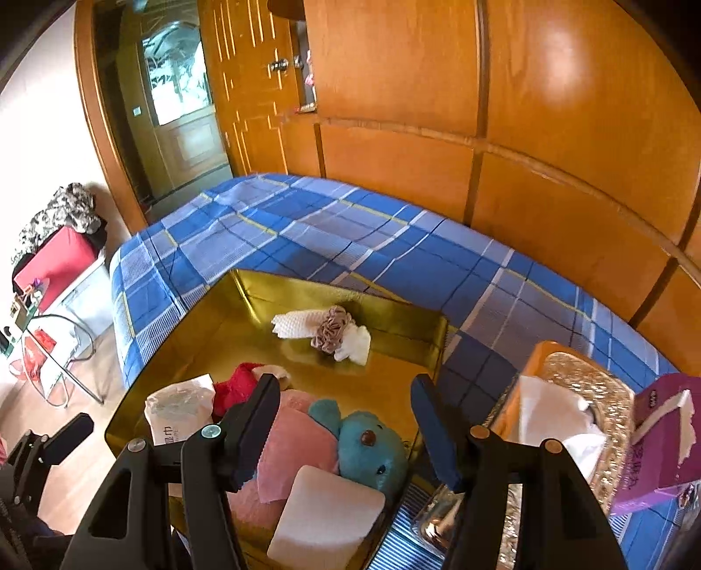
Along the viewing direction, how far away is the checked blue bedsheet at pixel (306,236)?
around 17.7 in
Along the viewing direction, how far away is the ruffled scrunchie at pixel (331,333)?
around 10.1 in
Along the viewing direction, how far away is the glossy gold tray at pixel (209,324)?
around 12.0 in
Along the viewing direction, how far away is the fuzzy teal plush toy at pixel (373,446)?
around 5.6 in
